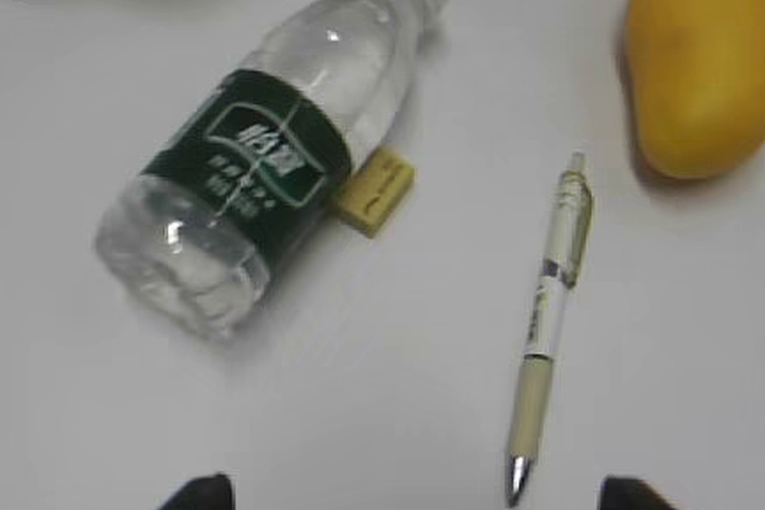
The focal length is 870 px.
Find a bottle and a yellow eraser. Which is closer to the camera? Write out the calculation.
Bottle: at (208, 224), depth ≈ 28.3 cm
Yellow eraser: at (372, 192), depth ≈ 34.0 cm
Compare the depths: 28.3 < 34.0
Closer: bottle
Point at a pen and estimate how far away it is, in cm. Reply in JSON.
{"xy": [574, 197], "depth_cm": 35.0}
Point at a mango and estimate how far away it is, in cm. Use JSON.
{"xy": [707, 50], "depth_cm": 33.4}
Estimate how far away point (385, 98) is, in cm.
33.1
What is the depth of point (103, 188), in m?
0.345
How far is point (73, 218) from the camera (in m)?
0.339
